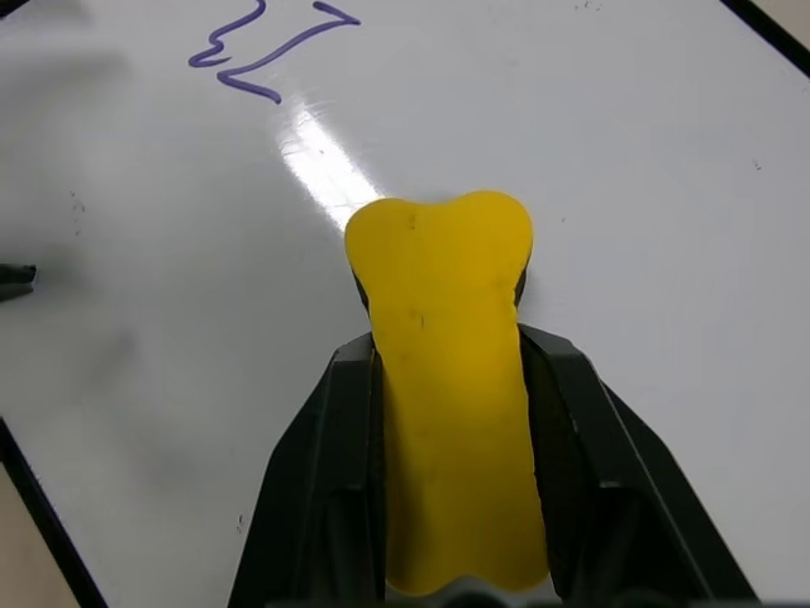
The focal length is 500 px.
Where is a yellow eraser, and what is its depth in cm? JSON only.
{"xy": [449, 381], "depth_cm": 8.3}
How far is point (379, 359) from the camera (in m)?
0.09
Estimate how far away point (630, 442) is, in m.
0.07
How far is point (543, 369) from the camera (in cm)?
8.0
